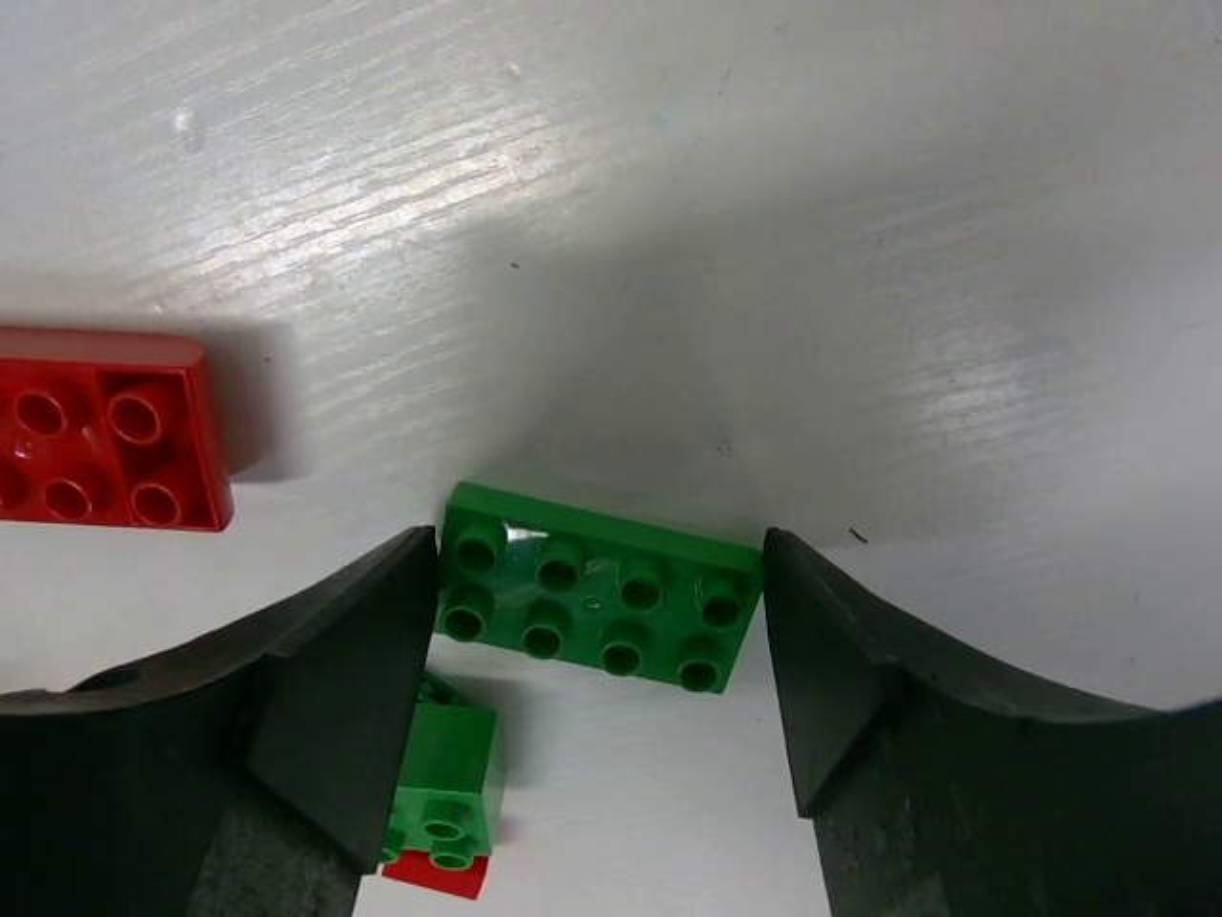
When the red plate at pixel (105, 449) and the small green-on-red brick are compared by distance to the camera, the closer is the red plate.
The distance between the lens and the flat green plate at pixel (596, 612) is 6in.
